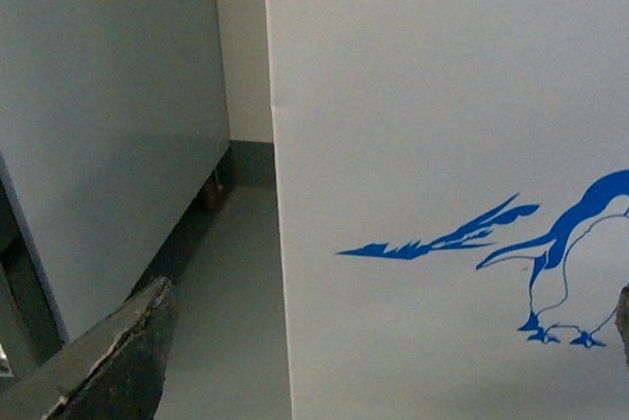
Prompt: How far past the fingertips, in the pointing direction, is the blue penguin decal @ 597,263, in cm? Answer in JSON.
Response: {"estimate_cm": 16.4}

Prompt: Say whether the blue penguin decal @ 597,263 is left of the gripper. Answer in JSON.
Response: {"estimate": false}

